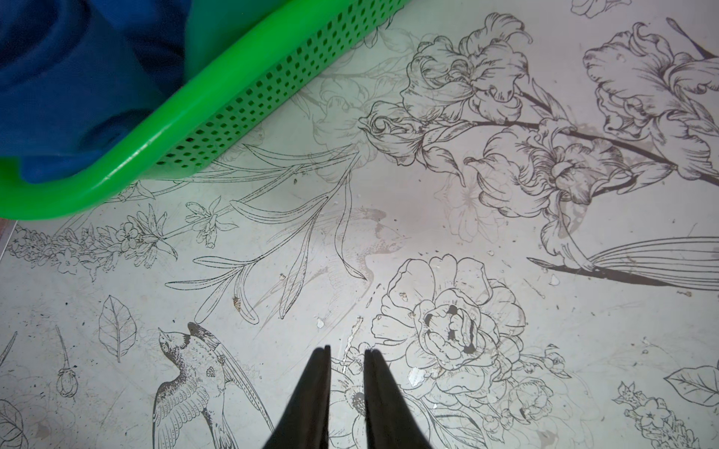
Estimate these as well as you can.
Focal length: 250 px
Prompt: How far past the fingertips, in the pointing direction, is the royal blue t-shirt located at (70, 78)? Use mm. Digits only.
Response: 24

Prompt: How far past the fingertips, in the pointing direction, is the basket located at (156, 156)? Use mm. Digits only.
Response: 51

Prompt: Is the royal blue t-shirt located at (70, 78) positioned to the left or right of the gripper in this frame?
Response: left

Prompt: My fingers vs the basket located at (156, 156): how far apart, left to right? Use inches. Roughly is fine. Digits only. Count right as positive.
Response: -3

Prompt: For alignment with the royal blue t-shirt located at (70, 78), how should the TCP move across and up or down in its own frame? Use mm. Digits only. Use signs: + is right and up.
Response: (-84, 90)

